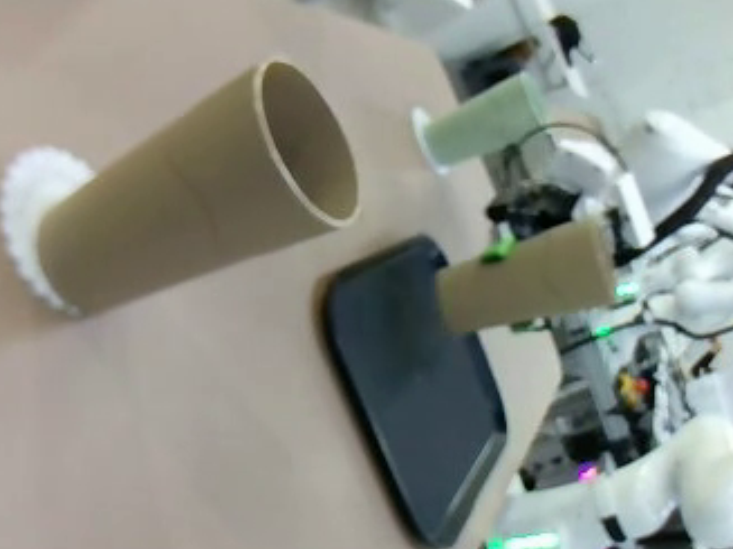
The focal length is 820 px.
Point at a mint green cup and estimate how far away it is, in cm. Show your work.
Position in the image: (496, 117)
Edges: (473, 98), (496, 152)
Span in pixels = √((496 − 473)² + (152 − 98)²) = 59 px
Physical span ≈ 7.7 cm
Distance = focal length × physical span ÷ span in pixels = 820 × 7.7 ÷ 59 = 107.0 cm
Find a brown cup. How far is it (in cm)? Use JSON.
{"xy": [247, 178], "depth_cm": 33.8}
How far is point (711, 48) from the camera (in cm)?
511.0
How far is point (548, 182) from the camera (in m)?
0.848
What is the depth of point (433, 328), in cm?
87.0
